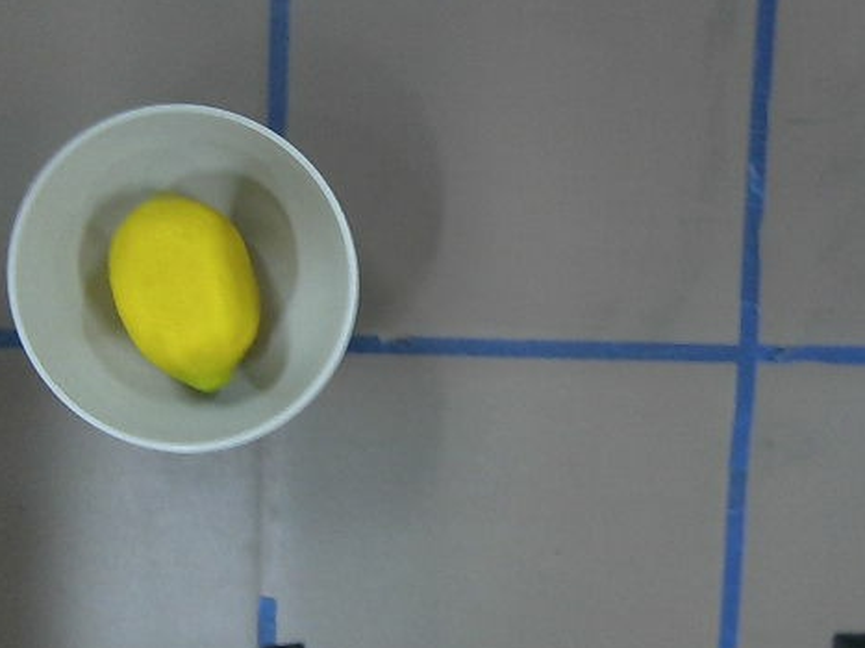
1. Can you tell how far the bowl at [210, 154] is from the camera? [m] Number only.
0.405
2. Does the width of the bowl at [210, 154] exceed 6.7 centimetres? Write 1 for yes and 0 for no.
1
